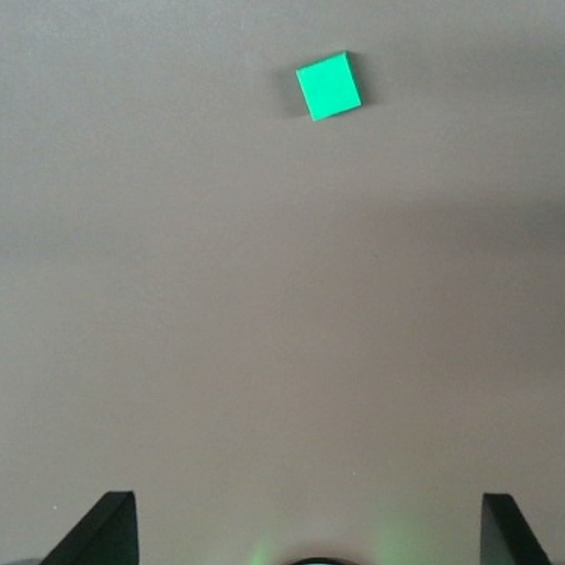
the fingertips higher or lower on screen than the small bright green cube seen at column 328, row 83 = lower
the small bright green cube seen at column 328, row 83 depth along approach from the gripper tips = 24 centimeters
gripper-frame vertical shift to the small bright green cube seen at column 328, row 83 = up: 19 centimeters
